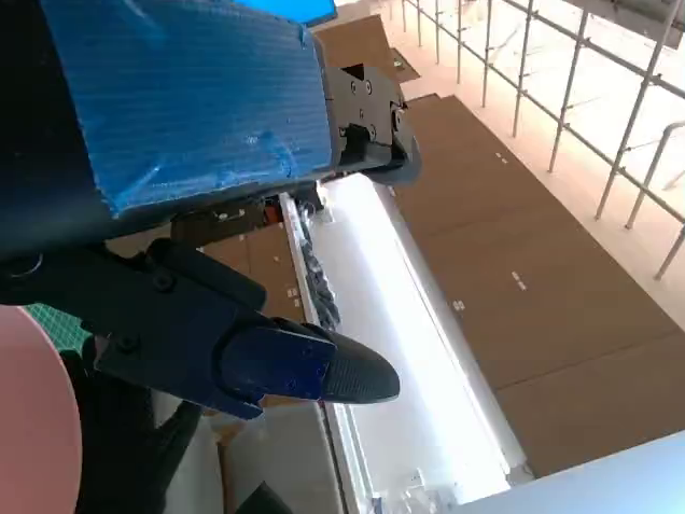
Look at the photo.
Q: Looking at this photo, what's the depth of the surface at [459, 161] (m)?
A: Estimated at 2.713 m.
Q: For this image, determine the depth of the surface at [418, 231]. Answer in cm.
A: The camera is 241.9 cm from the surface at [418, 231].
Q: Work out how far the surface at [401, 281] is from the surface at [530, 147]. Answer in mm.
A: It's about 1514 mm.
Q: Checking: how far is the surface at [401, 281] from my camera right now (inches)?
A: That's 113.2 in.
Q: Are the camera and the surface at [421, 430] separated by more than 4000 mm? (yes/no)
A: no
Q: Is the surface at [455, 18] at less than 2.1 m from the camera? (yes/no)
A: no
